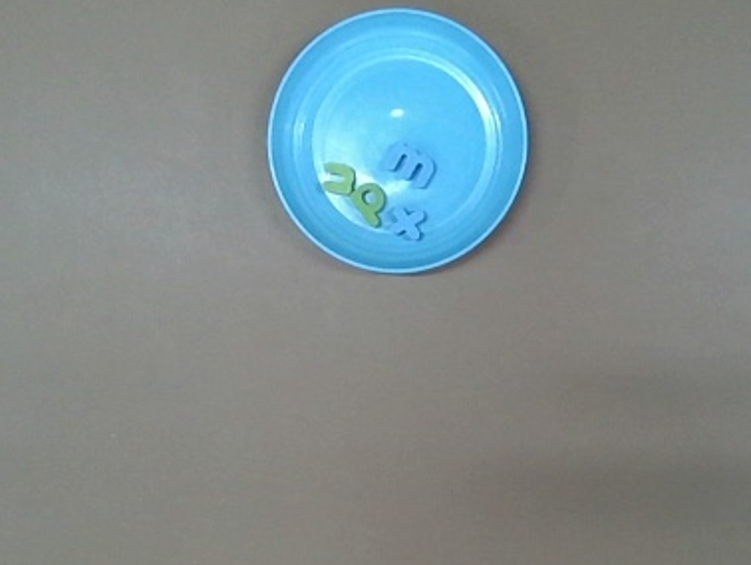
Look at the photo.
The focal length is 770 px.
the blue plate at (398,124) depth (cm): 61
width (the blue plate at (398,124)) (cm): 20
